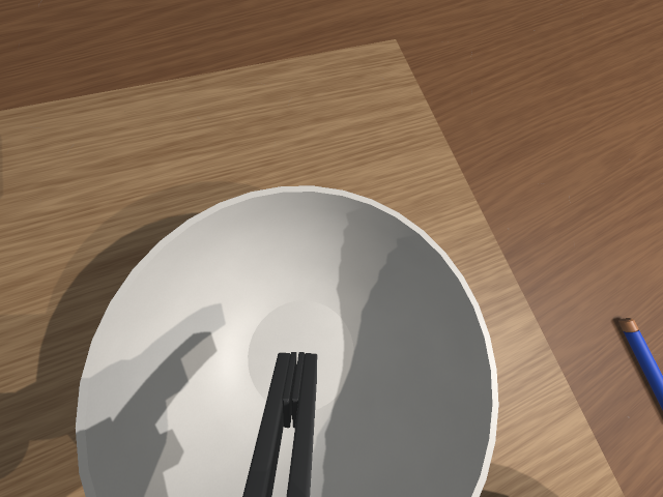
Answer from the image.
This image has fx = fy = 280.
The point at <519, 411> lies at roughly 19.8 cm from the camera.
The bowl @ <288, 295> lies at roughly 18.7 cm from the camera.
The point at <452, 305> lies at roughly 14.7 cm from the camera.
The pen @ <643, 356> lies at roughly 21.5 cm from the camera.
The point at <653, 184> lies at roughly 26.8 cm from the camera.
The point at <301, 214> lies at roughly 15.4 cm from the camera.
